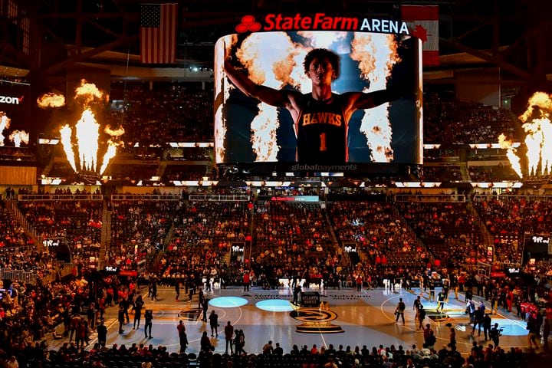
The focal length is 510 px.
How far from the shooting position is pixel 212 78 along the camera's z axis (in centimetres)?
4853

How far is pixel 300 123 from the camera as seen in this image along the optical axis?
23844mm

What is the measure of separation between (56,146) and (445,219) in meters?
31.3

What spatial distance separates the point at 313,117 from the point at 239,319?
970cm

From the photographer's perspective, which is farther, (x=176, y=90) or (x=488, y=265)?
(x=176, y=90)

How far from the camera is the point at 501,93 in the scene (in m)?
49.4

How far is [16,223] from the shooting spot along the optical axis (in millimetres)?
33281

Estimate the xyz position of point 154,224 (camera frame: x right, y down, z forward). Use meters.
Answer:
(-8.73, 2.89, 36.97)

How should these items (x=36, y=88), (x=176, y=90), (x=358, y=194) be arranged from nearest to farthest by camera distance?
(x=36, y=88) → (x=358, y=194) → (x=176, y=90)

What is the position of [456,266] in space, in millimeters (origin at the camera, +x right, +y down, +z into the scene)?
(11183, 5105, 31891)

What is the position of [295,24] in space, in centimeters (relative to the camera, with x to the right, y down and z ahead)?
(93, -762, 2453)

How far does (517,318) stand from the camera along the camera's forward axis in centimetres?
2338

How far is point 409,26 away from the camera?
2862 centimetres

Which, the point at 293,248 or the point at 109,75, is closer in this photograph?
the point at 293,248

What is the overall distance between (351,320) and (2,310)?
1417 cm

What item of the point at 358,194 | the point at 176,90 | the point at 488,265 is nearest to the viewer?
the point at 488,265

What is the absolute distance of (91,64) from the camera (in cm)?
4575

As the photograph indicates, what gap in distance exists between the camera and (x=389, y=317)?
917 inches

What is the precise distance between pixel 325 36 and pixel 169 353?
51.6 ft

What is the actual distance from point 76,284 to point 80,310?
2318mm

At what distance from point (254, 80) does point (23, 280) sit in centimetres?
1465

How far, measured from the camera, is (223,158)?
24.5 metres
